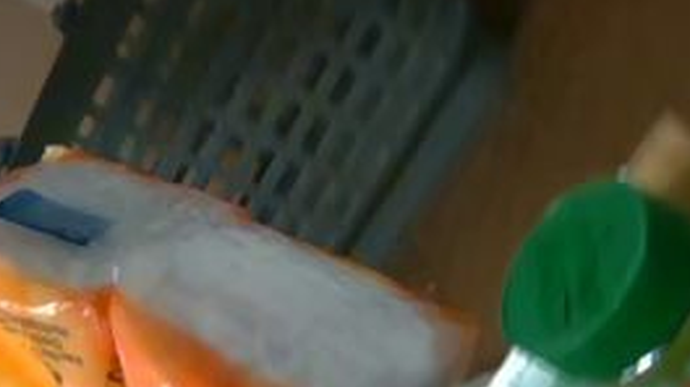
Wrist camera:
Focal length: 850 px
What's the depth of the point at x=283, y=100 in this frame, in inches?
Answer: Around 22.5 inches.
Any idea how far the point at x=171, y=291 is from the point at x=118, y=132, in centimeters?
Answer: About 49.6 centimeters, straight-line.
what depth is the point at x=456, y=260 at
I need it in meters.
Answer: Its depth is about 0.549 meters.
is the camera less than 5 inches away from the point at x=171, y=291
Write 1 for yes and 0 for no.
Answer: 1
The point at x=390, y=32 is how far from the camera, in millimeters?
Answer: The depth is 575 millimeters.
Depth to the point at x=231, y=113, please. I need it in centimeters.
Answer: Estimated at 56.7 centimeters.
